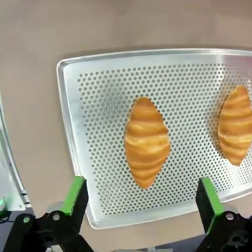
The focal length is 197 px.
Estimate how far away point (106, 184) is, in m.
0.330
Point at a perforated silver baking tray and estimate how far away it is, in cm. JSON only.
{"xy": [105, 89], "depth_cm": 29.1}
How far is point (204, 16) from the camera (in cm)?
28.8
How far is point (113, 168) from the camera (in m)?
0.324
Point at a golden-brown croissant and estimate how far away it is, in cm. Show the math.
Location: (147, 142)
Endpoints: (124, 142), (170, 142)
Span in the image = 170 − 124 = 46 px
Real span ≈ 6.8 cm
Depth = focal length × real span ÷ span in the image = 197 × 6.8 ÷ 46 = 29.1 cm
